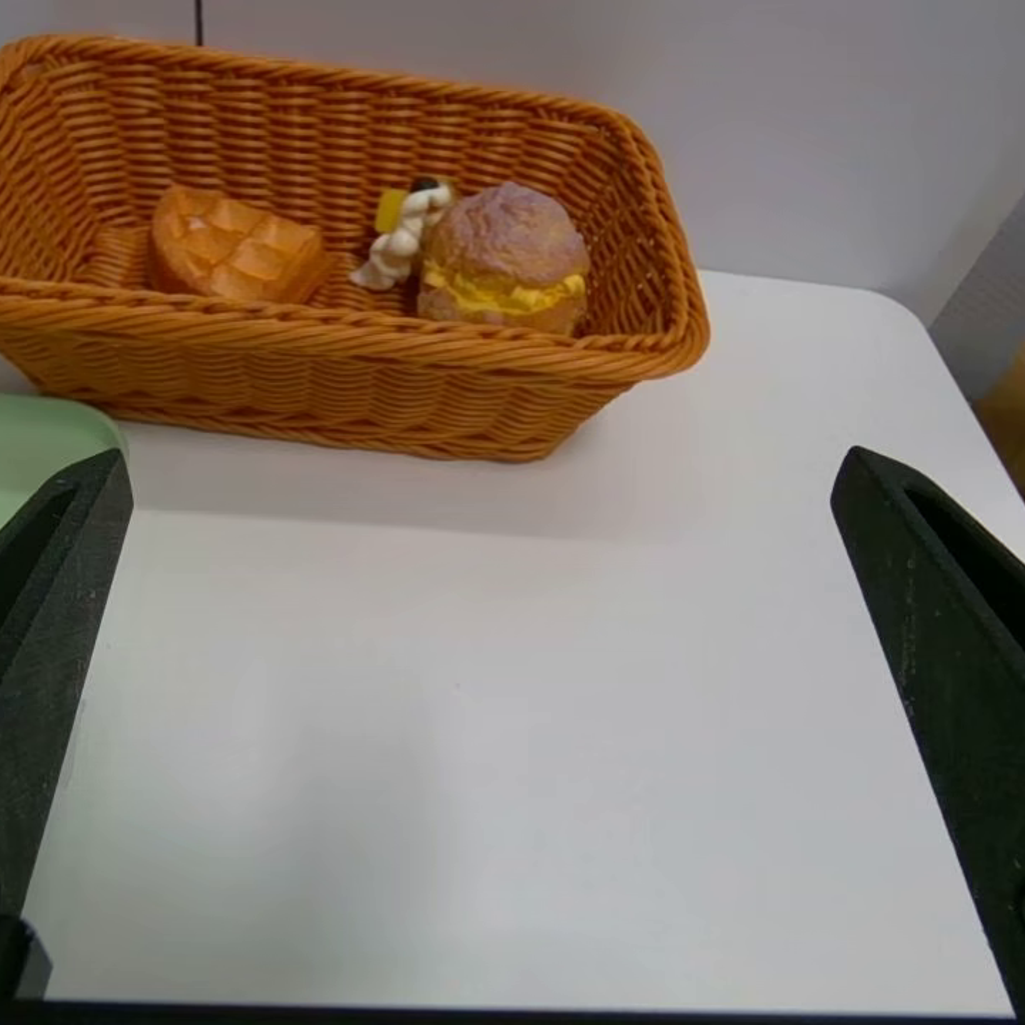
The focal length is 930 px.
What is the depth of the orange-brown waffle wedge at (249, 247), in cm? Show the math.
True span ≈ 7.6 cm
Opposite edges: (151, 236), (326, 256)
Apparent span = √((326 − 151)² + (256 − 236)²) = 176 px
Distance from the camera = focal length × true span ÷ apparent span = 930 × 7.6 ÷ 176 = 40.2 cm
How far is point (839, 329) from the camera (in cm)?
50.8
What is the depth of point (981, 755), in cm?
9.1
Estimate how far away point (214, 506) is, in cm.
37.0
